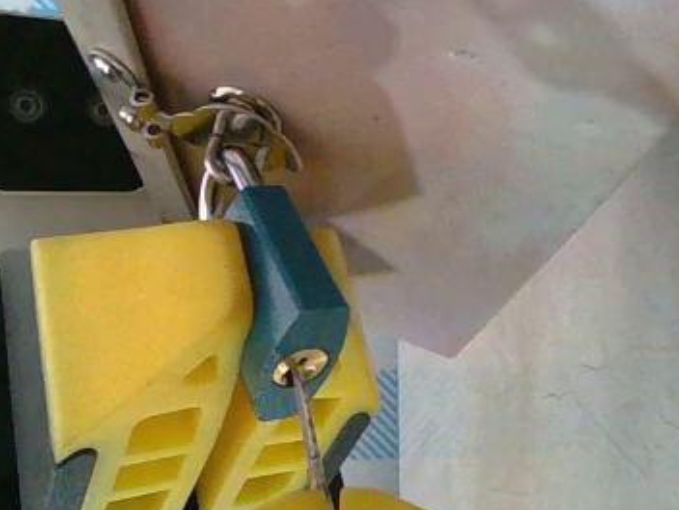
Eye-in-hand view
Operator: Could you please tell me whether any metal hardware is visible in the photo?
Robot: Yes, there is metal hardware in the photo.
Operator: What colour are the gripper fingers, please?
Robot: The gripper fingers are yellow.
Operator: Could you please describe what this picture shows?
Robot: A padlock with a key in its keyhole hangs from a metal hasp beside a pale panel, with yellow gripper fingers close to it.
Operator: What is the depth value of the padlock at (290,284)? Roughly is fine.
Robot: Roughly 0.10 meters from the viewpoint.
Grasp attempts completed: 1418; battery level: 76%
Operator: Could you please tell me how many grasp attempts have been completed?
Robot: 1418 grasp attempts have been completed.
